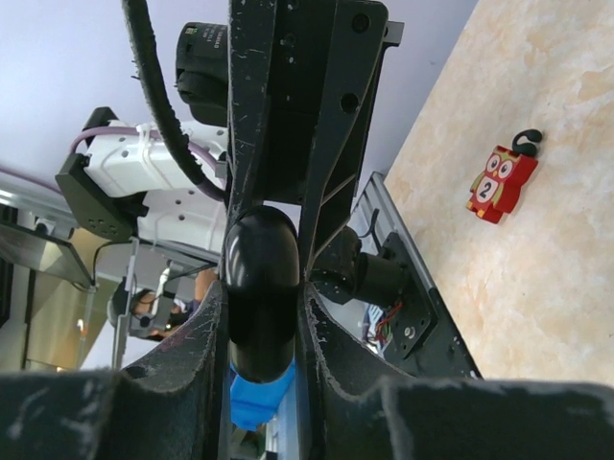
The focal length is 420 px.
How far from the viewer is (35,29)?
640 millimetres

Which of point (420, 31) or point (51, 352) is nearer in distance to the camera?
point (420, 31)

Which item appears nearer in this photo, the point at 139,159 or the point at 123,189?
the point at 139,159

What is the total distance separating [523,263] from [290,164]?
0.851 feet

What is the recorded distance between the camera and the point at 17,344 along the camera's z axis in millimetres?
3734

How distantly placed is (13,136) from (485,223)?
2.655ft

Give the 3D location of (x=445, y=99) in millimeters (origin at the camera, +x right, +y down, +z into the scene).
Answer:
(202, -192, 621)

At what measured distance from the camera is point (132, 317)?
33.94 inches

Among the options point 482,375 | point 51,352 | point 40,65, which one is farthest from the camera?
point 51,352

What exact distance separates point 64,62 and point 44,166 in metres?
0.214

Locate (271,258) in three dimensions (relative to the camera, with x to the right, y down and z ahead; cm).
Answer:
(-1.1, 0.9, 12.8)

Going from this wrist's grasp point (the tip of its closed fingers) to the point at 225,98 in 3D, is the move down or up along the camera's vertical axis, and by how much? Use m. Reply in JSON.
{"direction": "up", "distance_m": 0.115}

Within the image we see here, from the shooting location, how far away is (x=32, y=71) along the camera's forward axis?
675 mm

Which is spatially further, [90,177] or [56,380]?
[90,177]

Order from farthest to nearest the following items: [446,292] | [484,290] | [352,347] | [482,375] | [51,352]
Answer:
[51,352] → [446,292] → [484,290] → [482,375] → [352,347]

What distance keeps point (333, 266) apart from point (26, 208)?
0.663 metres

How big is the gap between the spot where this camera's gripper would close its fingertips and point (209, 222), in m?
0.333

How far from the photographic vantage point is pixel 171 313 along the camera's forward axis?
91.9cm

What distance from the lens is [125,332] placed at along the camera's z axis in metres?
0.757

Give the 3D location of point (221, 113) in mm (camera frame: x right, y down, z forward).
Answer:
(-64, -87, 307)

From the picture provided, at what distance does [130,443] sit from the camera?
4.5 centimetres

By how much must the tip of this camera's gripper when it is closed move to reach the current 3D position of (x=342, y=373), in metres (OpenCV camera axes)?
(0.020, 0.004, -0.075)

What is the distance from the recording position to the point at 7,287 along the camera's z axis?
12.790 feet

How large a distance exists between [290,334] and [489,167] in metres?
0.362

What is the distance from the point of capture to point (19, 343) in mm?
3738

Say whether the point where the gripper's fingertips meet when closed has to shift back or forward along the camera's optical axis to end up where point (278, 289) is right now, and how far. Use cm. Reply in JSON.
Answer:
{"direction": "back", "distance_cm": 1.9}

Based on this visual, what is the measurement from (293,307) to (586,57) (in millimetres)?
393
